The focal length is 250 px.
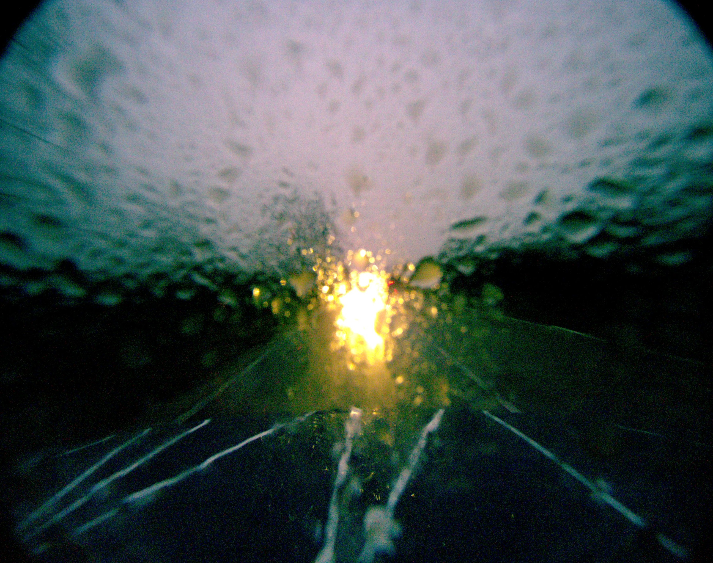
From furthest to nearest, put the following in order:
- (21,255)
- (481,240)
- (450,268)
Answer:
(450,268) → (481,240) → (21,255)

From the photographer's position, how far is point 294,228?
25.4 meters

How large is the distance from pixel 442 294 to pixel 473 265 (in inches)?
163

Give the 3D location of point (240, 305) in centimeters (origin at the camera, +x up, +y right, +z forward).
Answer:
(-99, -558, 1186)

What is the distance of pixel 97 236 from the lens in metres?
7.27

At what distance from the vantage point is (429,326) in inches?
348

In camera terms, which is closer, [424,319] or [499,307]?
[424,319]

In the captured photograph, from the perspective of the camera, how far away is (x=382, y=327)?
9140 mm

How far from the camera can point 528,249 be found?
16.3 metres

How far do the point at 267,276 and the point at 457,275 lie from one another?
2052 cm

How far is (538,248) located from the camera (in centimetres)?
1525

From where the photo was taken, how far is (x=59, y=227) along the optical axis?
538cm

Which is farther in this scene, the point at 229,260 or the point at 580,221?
the point at 580,221

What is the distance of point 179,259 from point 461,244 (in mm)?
30865

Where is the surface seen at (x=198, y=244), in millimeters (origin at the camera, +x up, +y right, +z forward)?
(1565, -6254, 9838)

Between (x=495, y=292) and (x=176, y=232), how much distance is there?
60.5 ft

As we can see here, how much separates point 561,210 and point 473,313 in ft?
28.7

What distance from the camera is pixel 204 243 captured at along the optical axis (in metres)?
9.52

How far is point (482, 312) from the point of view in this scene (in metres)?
12.0

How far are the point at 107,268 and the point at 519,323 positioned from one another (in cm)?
1325

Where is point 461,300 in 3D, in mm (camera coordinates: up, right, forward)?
(-1276, 8397, 20236)

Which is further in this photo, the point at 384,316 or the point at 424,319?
the point at 384,316

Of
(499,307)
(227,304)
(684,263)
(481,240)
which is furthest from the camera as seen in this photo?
(481,240)
